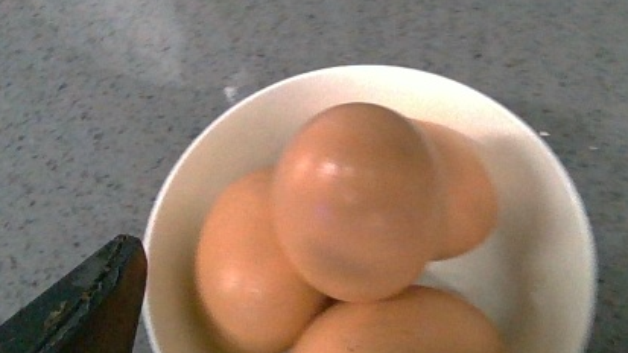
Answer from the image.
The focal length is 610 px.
(1) Quick one: lateral offset from the jaws to the white bowl @ (569, 239)? Roughly is fine. Write numbers in words.
Solution: five centimetres to the right
(2) If the gripper moves 1.1 centimetres in the direction it points, is it still short of the topmost egg @ (355, 200), or not?
Solution: yes
(3) Quick check: fingertips to the white bowl @ (569, 239), along the approach axis, how far? Roughly is fine. Write numbers in words.
Solution: four centimetres
